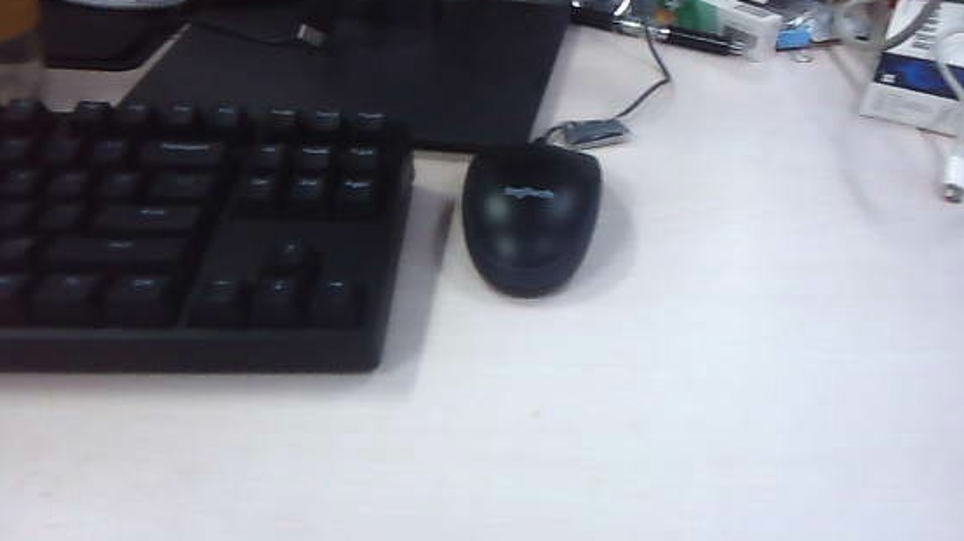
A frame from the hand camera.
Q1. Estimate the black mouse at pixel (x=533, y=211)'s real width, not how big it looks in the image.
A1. 5.8 cm.

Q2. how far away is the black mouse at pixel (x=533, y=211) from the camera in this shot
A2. 32.7 cm.

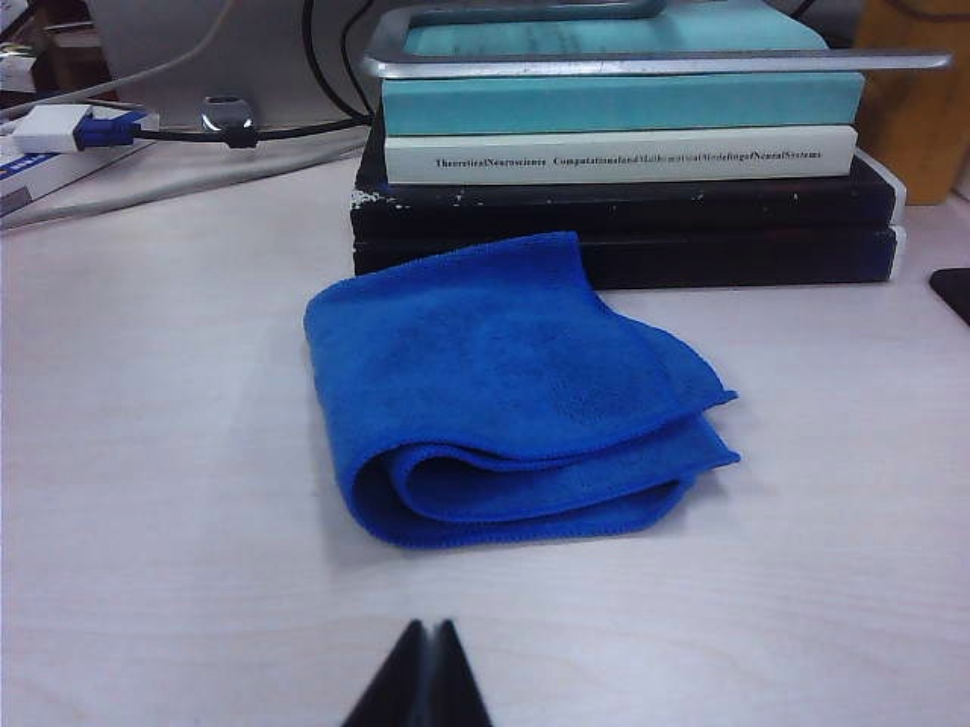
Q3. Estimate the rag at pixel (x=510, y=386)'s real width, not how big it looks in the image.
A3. 16.3 cm.

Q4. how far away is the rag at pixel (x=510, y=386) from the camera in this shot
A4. 29.3 cm.

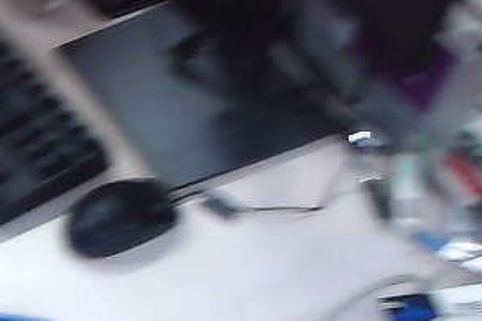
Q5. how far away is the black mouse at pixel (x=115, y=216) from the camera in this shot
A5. 65.4 cm.

